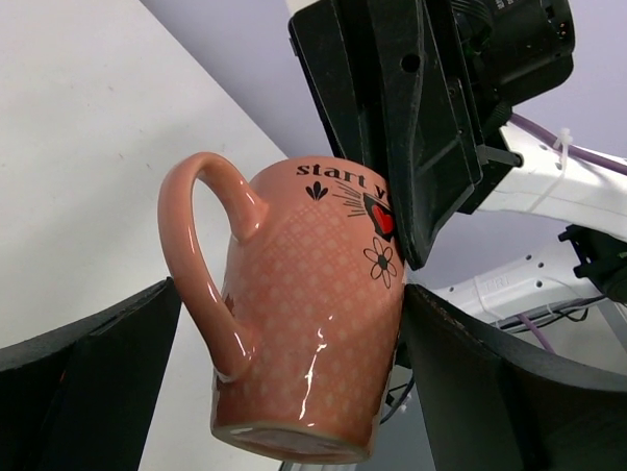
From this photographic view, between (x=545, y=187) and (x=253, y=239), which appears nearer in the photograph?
(x=253, y=239)

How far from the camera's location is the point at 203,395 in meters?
0.449

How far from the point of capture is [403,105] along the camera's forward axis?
15.3 cm

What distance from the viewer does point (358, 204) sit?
13.4cm

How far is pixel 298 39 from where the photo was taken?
17.8 centimetres

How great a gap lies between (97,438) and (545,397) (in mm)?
92

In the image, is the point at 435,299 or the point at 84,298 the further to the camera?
the point at 84,298

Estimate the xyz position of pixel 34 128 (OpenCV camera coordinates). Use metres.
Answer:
(-0.327, -0.125, 0.469)

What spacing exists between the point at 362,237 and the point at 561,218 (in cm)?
30.2

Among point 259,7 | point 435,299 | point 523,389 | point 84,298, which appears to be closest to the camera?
point 523,389

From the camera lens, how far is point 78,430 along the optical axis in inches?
3.25

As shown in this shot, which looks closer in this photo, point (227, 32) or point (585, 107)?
point (585, 107)

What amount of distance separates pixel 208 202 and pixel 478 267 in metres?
0.550

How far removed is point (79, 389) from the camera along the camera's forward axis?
0.083 meters

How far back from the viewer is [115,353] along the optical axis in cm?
9.9

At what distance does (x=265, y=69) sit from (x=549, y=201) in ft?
1.885

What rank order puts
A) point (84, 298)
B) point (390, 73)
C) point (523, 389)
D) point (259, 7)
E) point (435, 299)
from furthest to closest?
point (259, 7) > point (84, 298) > point (390, 73) > point (435, 299) > point (523, 389)

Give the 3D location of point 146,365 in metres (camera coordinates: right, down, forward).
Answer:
(-0.049, 0.038, 0.118)

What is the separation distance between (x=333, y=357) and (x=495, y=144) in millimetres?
264

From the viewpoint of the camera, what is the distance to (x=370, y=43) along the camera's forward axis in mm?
167

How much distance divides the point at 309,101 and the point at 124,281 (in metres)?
0.473

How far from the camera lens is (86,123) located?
52.0 centimetres

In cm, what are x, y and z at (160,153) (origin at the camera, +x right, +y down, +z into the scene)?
(-21.8, -11.7, 57.8)
